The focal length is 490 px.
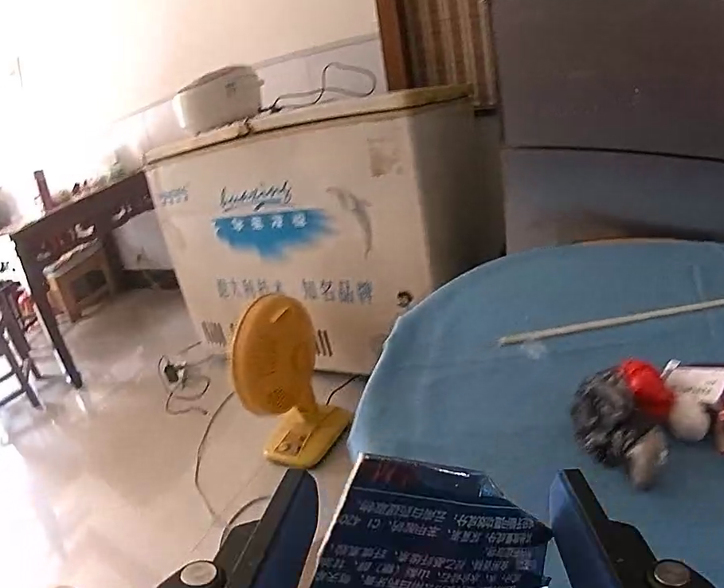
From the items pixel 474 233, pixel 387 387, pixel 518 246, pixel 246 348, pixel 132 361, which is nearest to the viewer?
pixel 387 387

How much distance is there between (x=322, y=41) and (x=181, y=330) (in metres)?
1.489

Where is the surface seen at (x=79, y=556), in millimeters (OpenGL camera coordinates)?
(-882, -734, -1128)

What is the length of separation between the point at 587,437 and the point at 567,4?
0.844 meters

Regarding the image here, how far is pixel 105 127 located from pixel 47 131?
2.755 feet

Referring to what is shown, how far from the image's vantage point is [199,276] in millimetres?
1756

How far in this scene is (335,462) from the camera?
129.4 centimetres

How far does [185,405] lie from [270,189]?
2.841 ft

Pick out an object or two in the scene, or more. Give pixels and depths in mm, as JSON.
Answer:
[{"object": "blue cloth", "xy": [670, 285], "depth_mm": 667}, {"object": "white chest freezer", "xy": [303, 237], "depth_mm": 1455}, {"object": "yellow fan", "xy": [283, 381], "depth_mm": 1307}, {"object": "dark crumpled wrapper", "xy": [614, 429], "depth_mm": 368}]

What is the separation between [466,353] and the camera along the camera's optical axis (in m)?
0.612

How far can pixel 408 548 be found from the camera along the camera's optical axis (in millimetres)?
92

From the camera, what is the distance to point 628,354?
535mm

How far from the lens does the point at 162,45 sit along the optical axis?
85.98 inches

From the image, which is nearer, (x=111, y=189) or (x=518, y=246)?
(x=518, y=246)

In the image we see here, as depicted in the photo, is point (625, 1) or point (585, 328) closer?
point (585, 328)

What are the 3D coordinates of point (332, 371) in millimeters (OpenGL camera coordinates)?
(-103, -265, -1666)

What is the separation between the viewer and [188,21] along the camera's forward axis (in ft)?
6.731

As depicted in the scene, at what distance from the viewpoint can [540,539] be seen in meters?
0.092
